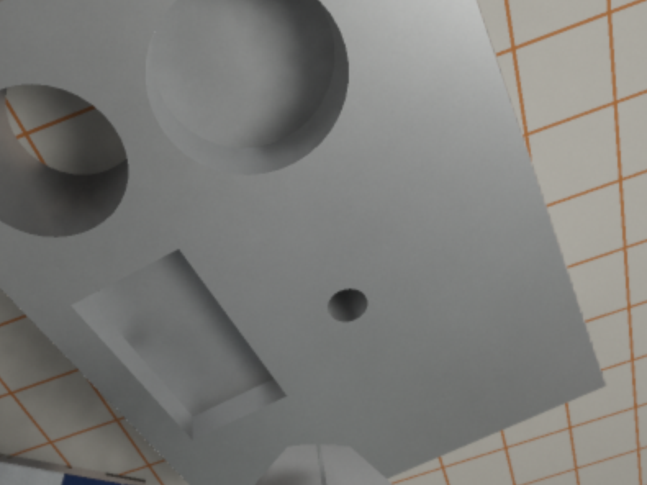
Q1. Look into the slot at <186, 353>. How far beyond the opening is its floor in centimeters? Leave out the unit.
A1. 1

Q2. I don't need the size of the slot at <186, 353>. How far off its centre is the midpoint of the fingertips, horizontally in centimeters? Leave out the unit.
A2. 3

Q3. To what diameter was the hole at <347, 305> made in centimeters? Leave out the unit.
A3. 1

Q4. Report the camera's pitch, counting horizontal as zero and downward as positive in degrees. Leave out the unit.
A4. 59

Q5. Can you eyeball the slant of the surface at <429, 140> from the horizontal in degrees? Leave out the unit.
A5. 0

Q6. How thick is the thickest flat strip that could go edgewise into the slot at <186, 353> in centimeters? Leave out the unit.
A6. 3

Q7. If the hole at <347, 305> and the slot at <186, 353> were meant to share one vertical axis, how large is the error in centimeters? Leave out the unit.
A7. 4

